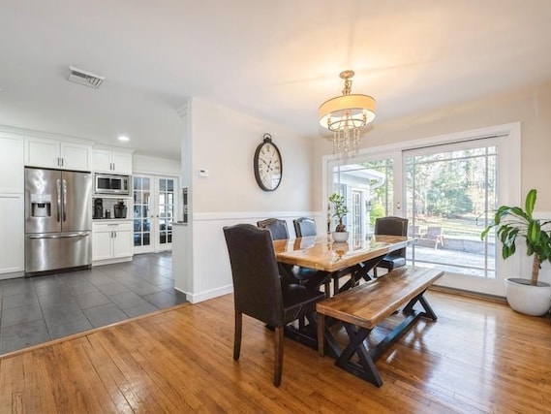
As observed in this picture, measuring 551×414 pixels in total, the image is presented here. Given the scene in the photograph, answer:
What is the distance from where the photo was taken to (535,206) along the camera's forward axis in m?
3.02

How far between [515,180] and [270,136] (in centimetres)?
297

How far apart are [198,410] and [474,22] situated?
2.99 metres

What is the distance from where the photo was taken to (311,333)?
219cm

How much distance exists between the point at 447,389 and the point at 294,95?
284 cm

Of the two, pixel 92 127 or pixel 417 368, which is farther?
pixel 92 127

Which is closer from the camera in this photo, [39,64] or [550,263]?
[39,64]

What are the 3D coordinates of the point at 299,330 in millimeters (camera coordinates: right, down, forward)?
(196, 1026, 2263)

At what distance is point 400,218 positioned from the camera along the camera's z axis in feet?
11.2

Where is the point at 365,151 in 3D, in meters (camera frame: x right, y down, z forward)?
(1.38, -0.86, 4.26)

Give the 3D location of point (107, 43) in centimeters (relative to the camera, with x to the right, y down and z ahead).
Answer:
(-129, -125, 200)

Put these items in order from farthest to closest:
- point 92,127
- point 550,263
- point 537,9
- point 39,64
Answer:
point 92,127 > point 550,263 > point 39,64 > point 537,9

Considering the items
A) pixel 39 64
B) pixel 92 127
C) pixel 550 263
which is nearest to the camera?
pixel 39 64

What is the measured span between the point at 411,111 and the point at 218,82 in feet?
8.38

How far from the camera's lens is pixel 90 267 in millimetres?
4689

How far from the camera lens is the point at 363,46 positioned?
2131mm

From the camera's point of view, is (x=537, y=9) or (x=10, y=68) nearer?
(x=537, y=9)

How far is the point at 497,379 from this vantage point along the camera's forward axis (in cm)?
174

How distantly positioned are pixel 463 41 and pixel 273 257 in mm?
2186

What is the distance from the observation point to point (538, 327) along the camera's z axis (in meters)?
2.48

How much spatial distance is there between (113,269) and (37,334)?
8.39ft

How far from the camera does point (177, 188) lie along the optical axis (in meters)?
6.78

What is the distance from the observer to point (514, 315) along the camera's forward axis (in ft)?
9.00
